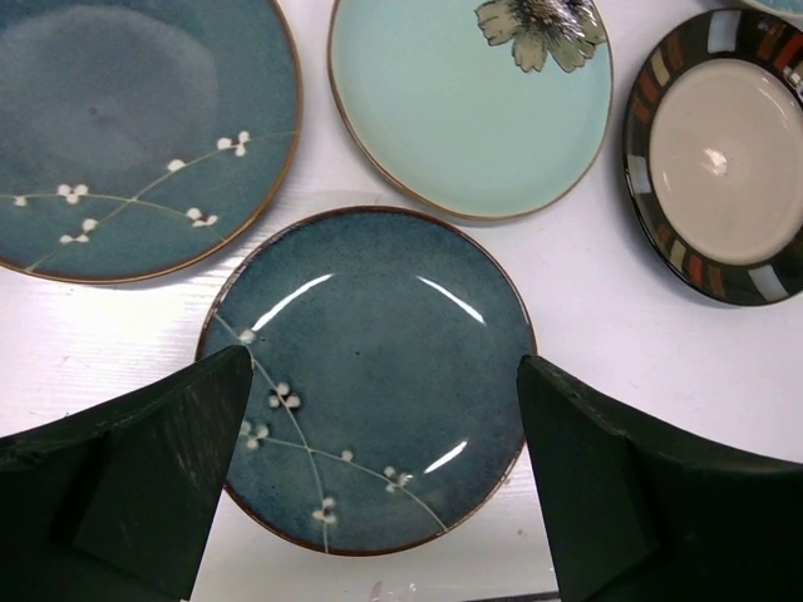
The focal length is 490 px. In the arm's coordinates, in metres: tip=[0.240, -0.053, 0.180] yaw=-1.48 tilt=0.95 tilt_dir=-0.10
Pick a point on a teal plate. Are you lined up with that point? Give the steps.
Teal plate: pixel (474, 100)
Where the gripper would land if lowered vertically: (325, 342)
Error right in the picture ~ 0.096 m
Error up in the picture ~ 0.162 m
Picture right, in the arm's axes = (cos(yaw), sin(yaw)) = (cos(-1.48), sin(-1.48)) = (0.091, -0.996)
Picture up, in the arm's axes = (-sin(yaw), cos(yaw)) = (0.996, 0.091)
Move = error right * picture right + error up * picture up = 0.096 * (0.091, -0.996) + 0.162 * (0.996, 0.091) = (0.170, -0.081) m
New position = tip + move = (0.240, -0.053) + (0.170, -0.081) = (0.410, -0.134) m
Distance to move = sqrt(0.170**2 + (-0.081)**2) = 0.188 m
Lined up (within 0.02 m)? 0.188 >= 0.02, so no
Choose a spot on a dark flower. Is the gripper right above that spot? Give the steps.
Dark flower: pixel (565, 28)
Where the gripper would land if lowered vertically: (325, 342)
Error right in the picture ~ 0.161 m
Error up in the picture ~ 0.219 m
Picture right, in the arm's axes = (cos(yaw), sin(yaw)) = (cos(-1.48), sin(-1.48)) = (0.091, -0.996)
Picture up, in the arm's axes = (-sin(yaw), cos(yaw)) = (0.996, 0.091)
Move = error right * picture right + error up * picture up = 0.161 * (0.091, -0.996) + 0.219 * (0.996, 0.091) = (0.233, -0.140) m
New position = tip + move = (0.240, -0.053) + (0.233, -0.140) = (0.473, -0.193) m
Distance to move = sqrt(0.233**2 + (-0.140)**2) = 0.272 m
Lined up (within 0.02 m)? 0.272 >= 0.02, so no
